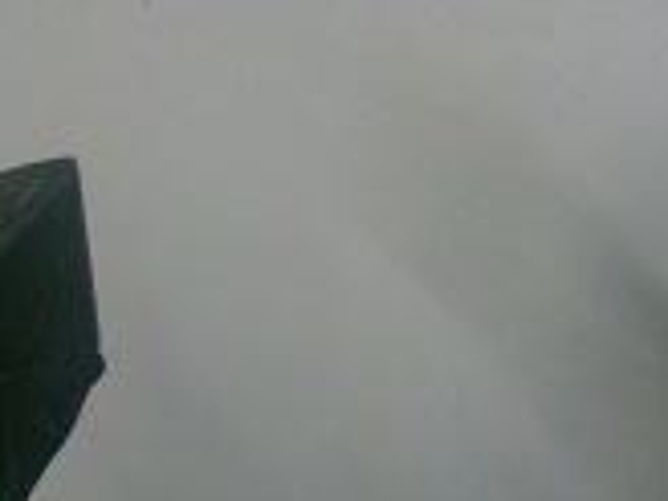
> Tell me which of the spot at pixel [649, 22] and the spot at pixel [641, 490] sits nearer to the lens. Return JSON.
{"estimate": "spot at pixel [641, 490]"}
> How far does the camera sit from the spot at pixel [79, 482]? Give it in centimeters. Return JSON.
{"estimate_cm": 16.0}
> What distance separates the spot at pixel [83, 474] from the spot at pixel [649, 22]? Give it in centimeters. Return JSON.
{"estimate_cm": 12.7}
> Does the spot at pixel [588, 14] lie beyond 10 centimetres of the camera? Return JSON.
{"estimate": true}
